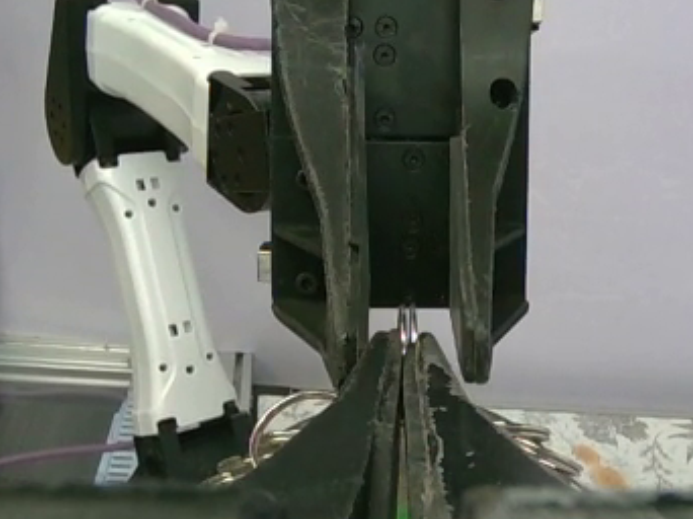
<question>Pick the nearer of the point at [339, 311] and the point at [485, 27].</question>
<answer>The point at [339, 311].</answer>
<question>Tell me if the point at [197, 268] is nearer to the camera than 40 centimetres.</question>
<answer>No.</answer>
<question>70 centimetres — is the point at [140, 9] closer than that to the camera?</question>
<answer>Yes.</answer>
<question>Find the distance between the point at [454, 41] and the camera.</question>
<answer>22.1 centimetres.</answer>
